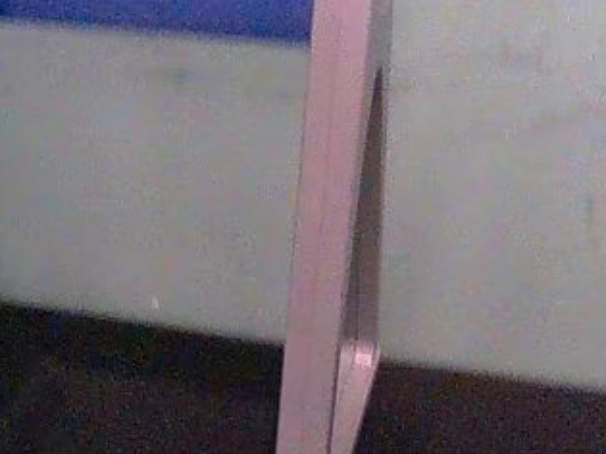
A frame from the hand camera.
Operator: From the camera's point of view, is pixel (66, 387) more than 30 inches away? Return JSON.
Robot: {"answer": false}
Operator: What's the range from the camera to pixel (318, 50)? Give it in inches. Return JSON.
Robot: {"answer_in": 10.8}
Operator: Could you check if pixel (31, 54) is closer to the camera than 9 inches? Return JSON.
Robot: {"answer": false}
